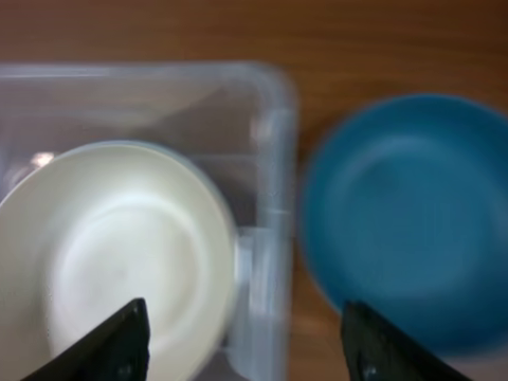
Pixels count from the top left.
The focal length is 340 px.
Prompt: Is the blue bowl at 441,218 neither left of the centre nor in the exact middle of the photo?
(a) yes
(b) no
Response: a

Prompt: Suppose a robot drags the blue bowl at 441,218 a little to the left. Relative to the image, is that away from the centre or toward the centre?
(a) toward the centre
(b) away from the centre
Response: a

